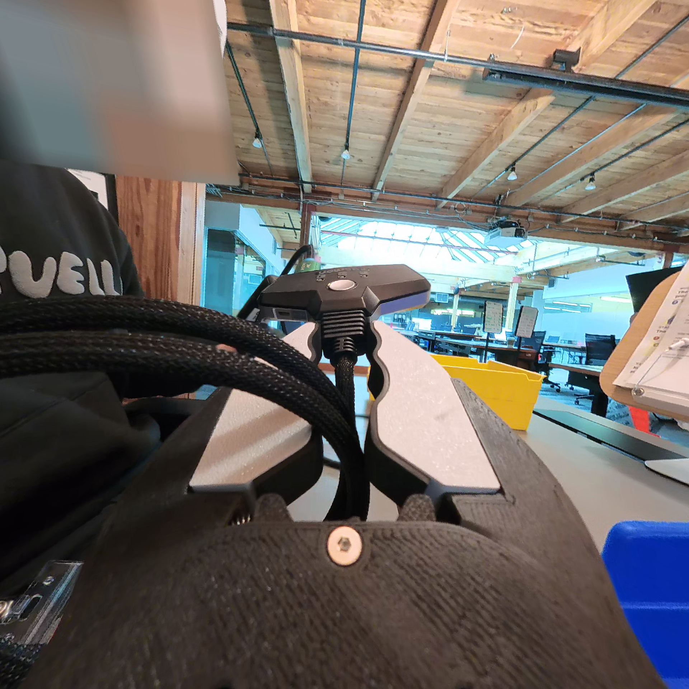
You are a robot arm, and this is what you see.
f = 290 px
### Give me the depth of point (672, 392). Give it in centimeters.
approx. 35.5 centimeters

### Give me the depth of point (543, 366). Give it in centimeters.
approx. 477.3 centimeters

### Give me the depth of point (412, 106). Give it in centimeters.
approx. 300.6 centimeters

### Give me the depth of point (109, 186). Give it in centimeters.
approx. 71.5 centimeters

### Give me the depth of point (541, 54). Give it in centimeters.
approx. 261.5 centimeters

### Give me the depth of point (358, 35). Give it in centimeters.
approx. 254.0 centimeters

